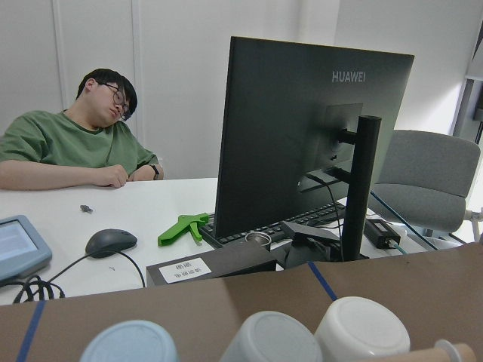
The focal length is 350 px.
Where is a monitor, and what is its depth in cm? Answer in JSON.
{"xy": [296, 93], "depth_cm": 56.4}
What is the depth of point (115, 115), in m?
1.359
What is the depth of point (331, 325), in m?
0.241
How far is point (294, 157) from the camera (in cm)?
62.1
